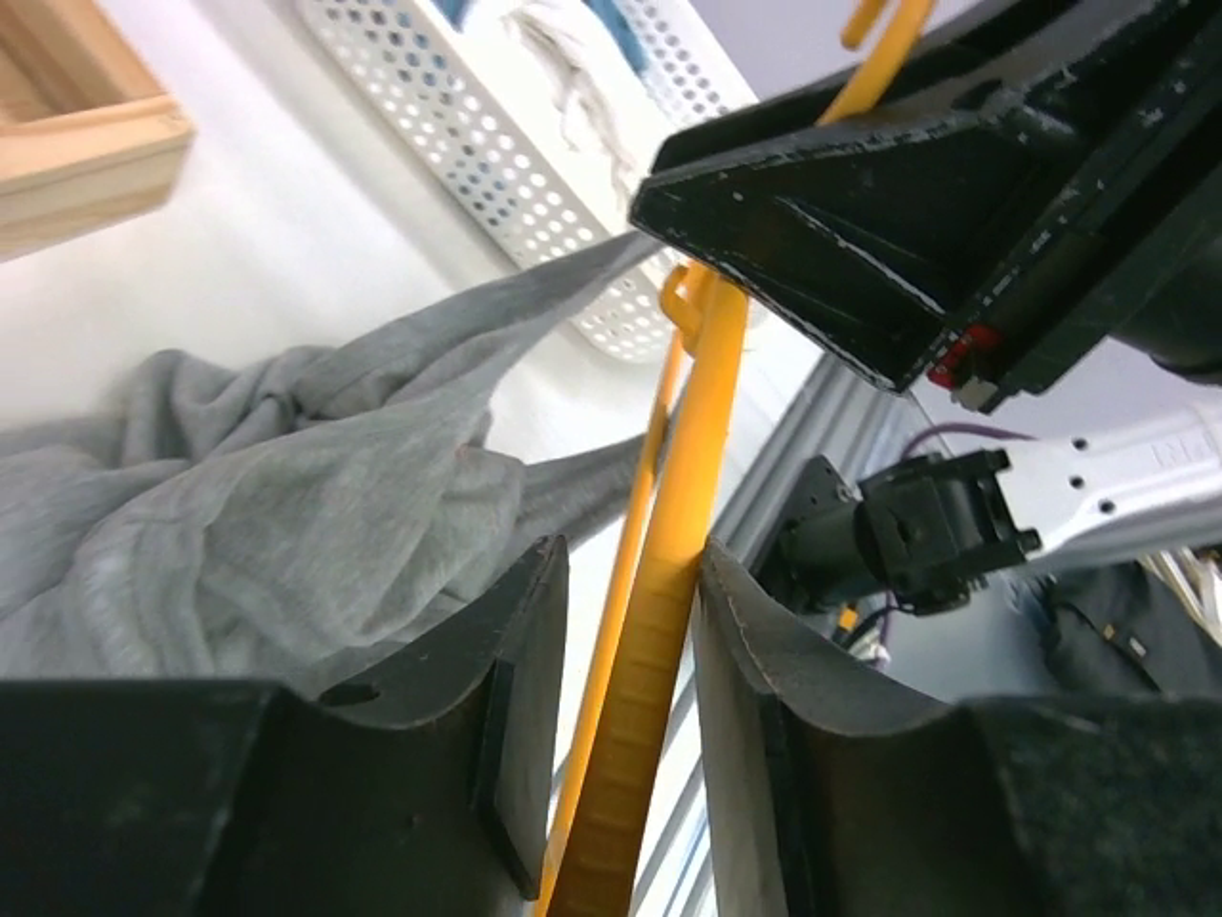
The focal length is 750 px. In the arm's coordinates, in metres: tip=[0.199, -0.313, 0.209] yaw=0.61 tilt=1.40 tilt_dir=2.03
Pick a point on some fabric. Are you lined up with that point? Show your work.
Fabric: at (281, 516)
Where the gripper would land if lowered vertically: (625, 555)
Gap right in the image ≈ -0.039 m
Gap up in the image ≈ 0.033 m
Image right, in the arm's axes = (cos(yaw), sin(yaw)) = (cos(0.61), sin(0.61)) = (0.820, 0.573)
Image up, in the arm's axes = (-sin(yaw), cos(yaw)) = (-0.573, 0.820)
Move = gap right × image right + gap up × image up = -0.039 × (0.820, 0.573) + 0.033 × (-0.573, 0.820) = (-0.051, 0.005) m
New position = tip + move = (0.199, -0.313) + (-0.051, 0.005) = (0.148, -0.308) m
Distance to move = √((-0.051)² + 0.005²) = 0.051 m
Lined up (within 0.02 m)? 0.051 ≥ 0.02, so no
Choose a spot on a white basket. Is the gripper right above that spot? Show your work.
White basket: at (493, 148)
Where the gripper would land if lowered vertically: (625, 555)
Gap right in the image ≈ 0.024 m (measured parallel to the ground, though from here the point appears left of the landing spot)
Gap up in the image ≈ 0.258 m
Image right, in the arm's axes = (cos(yaw), sin(yaw)) = (cos(0.61), sin(0.61)) = (0.820, 0.573)
Image up, in the arm's axes = (-sin(yaw), cos(yaw)) = (-0.573, 0.820)
Move = gap right × image right + gap up × image up = 0.024 × (0.820, 0.573) + 0.258 × (-0.573, 0.820) = (-0.128, 0.225) m
New position = tip + move = (0.199, -0.313) + (-0.128, 0.225) = (0.071, -0.088) m
Distance to move = √((-0.128)² + 0.225²) = 0.259 m
Lined up (within 0.02 m)? 0.259 ≥ 0.02, so no
